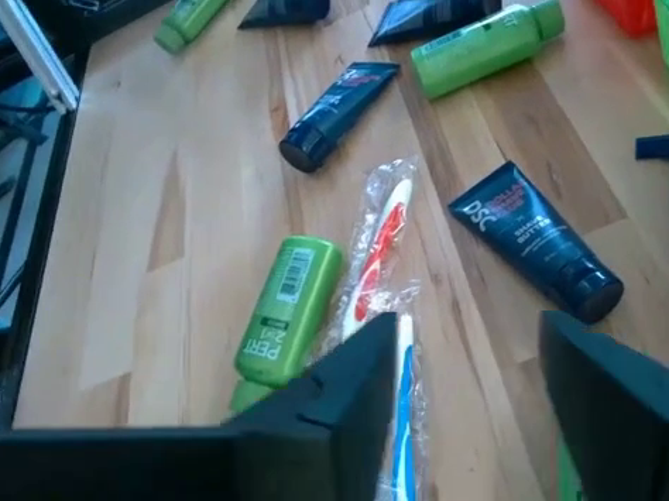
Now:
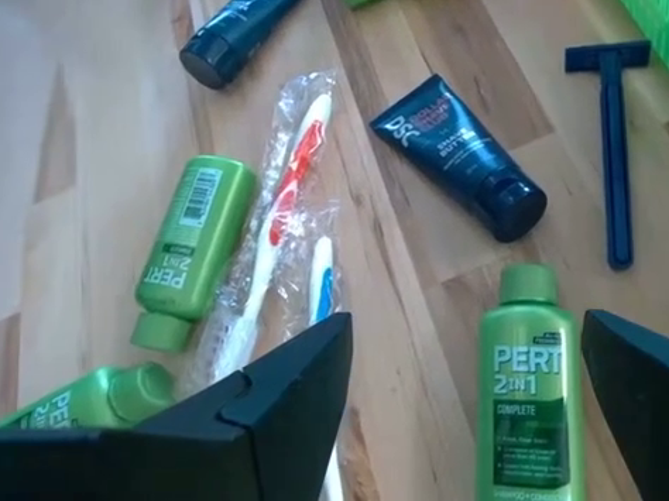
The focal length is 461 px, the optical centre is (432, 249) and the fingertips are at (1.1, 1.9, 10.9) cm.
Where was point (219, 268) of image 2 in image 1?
[309, 342]
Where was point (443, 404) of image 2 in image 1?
[522, 487]
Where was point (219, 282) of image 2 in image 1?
[309, 356]
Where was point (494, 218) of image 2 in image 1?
[571, 304]
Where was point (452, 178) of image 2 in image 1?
[530, 264]
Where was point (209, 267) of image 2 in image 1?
[300, 340]
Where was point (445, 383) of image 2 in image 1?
[523, 466]
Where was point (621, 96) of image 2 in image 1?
out of view
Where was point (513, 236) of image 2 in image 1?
[589, 321]
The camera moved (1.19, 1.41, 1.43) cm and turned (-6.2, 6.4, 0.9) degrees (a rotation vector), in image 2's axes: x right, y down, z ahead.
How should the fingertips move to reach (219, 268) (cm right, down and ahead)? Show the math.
In image 1: (309, 342)
Lens distortion: small
With the camera's turn undone = (309, 342) rotated by (6.2, -6.4, -0.9) degrees = (256, 296)
Parallax in x = 256 - 219 = 37 px
Pixels from centre = 256 - 432 = -176 px
Depth = (focal length * move right - pixels from centre * move ahead) / parallax = (461 * 1.19 - (-176) * 1.43) / 37 = (548.59 - (-251.68)) / 37 = 800.27 / 37 = 21.6 cm
Right of the camera = (x - centre x) * depth / focal length = (219 - 432) * 21.6 / 461 = -10.0 cm
Down from the camera = (y - centre y) * depth / focal length = (268 - 249) * 21.6 / 461 = 0.9 cm
From the fingertips = (right, down, depth) - fingertips = (-10.0, 0.9, 21.6) - (1.1, 1.9, 10.9) = (-11.1, -1.0, 10.7) cm
Is that point where the fingertips would close? no
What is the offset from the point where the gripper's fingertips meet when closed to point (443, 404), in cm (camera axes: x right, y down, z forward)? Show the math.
In image 1: (522, 487)
Lens distortion: small
With the camera's turn undone = (522, 487) rotated by (6.2, -6.4, -0.9) degrees = (470, 423)
Parallax in x = 470 - 443 = 27 px
Pixels from centre = 470 - 432 = 38 px
Depth = (focal length * move right - pixels from centre * move ahead) / parallax = (461 * 1.19 - 38 * 1.43) / 27 = (548.59 - 54.34) / 27 = 494.25 / 27 = 18.3 cm
Right of the camera = (x - centre x) * depth / focal length = (443 - 432) * 18.3 / 461 = 0.4 cm
Down from the camera = (y - centre y) * depth / focal length = (404 - 249) * 18.3 / 461 = 6.2 cm
From the fingertips = (right, down, depth) - fingertips = (0.4, 6.2, 18.3) - (1.1, 1.9, 10.9) = (-0.7, 4.3, 7.4) cm
Is that point where the fingertips would close? no
